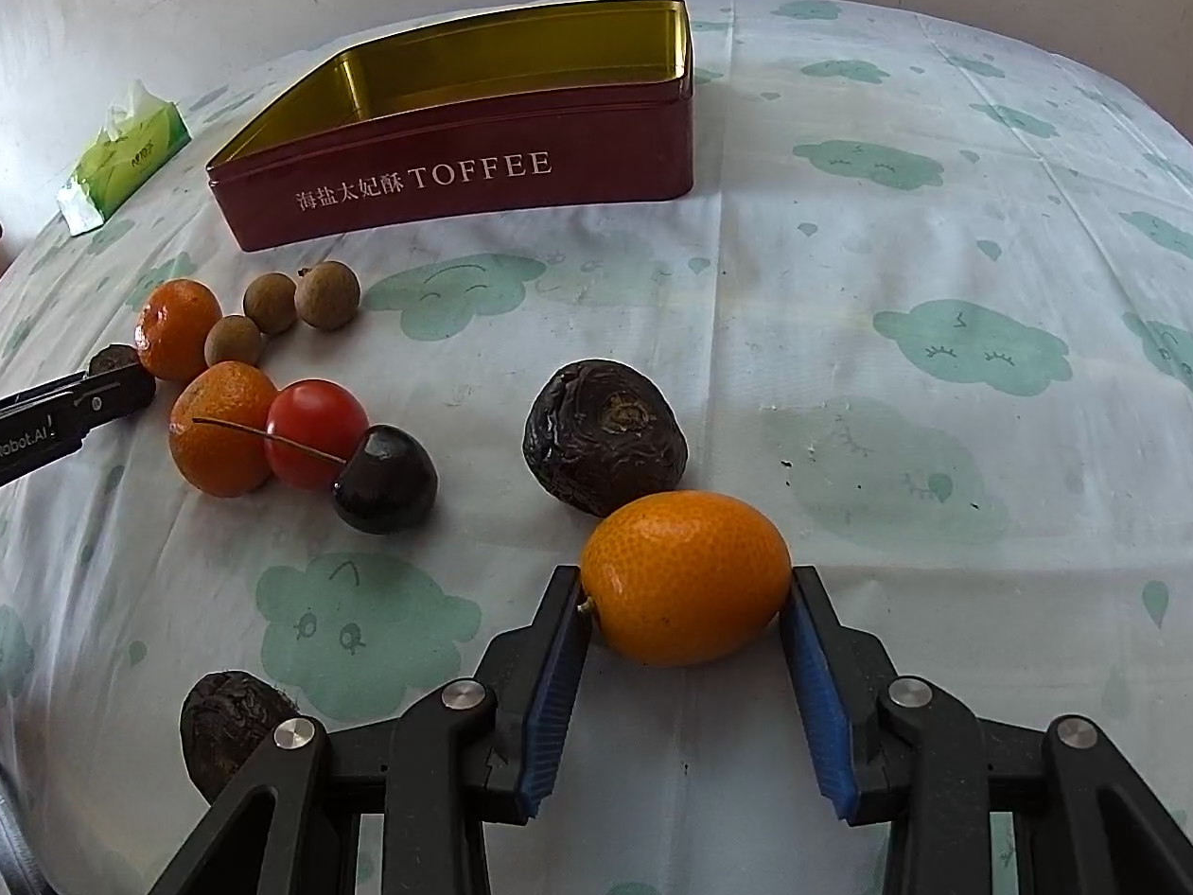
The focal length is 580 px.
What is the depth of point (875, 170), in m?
0.24
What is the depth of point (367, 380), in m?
0.17
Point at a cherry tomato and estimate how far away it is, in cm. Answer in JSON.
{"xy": [316, 413], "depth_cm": 13.1}
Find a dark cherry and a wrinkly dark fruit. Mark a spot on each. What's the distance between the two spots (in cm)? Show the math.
Dark cherry: pixel (384, 486), depth ~ 12.5 cm
Wrinkly dark fruit: pixel (605, 444), depth ~ 12.4 cm
Offset across the image ~ 5.5 cm
Depth offset = 12.5 - 12.4 = 0.1 cm
Straight-line distance = sqrt(offset across the image**2 + depth offset**2) = sqrt(5.5**2 + 0.1**2) = 5.5 cm
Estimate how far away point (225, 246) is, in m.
0.23
